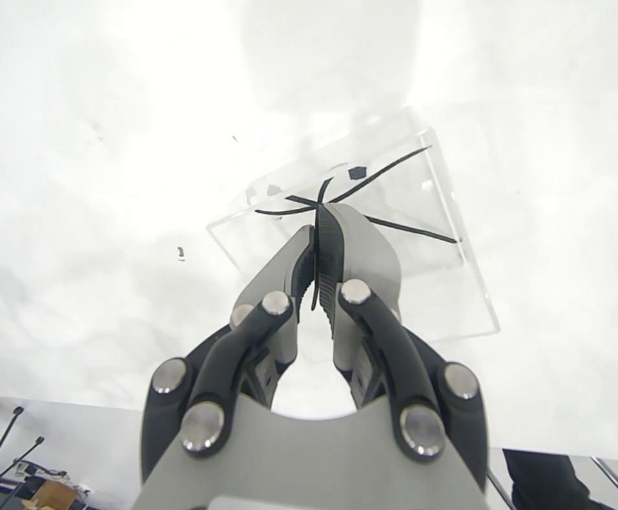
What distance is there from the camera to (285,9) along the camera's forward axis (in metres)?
0.101

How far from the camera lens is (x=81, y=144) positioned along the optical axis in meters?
0.157

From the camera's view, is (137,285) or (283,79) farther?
(137,285)

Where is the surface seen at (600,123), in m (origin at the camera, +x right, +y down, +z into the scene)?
(0.113, -0.051, 0.104)

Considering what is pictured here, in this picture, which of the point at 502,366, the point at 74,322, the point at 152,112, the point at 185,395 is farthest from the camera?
the point at 74,322

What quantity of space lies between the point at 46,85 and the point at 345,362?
19.2 centimetres

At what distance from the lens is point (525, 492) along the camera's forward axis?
0.763 m

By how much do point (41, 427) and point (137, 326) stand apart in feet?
11.493

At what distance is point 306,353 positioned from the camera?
0.768 feet

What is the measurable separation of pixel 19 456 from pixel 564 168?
14.989 feet

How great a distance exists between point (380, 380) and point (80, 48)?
0.183 meters

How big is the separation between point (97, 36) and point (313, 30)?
98 millimetres

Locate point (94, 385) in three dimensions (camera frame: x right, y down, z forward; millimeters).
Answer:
(-235, 140, 340)

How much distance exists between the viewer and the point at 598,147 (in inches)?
4.30

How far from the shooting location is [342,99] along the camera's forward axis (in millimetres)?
117

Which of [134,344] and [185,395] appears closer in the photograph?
[185,395]

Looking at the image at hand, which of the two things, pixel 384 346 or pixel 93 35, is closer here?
pixel 384 346

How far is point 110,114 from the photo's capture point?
0.466 feet

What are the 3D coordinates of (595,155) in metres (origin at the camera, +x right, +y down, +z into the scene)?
(0.117, -0.041, 0.111)

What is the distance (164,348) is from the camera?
0.271 metres

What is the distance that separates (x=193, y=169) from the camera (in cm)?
15.2

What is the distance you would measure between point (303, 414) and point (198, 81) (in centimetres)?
29.1

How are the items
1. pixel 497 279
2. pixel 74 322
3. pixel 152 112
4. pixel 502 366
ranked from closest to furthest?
pixel 152 112 → pixel 497 279 → pixel 502 366 → pixel 74 322
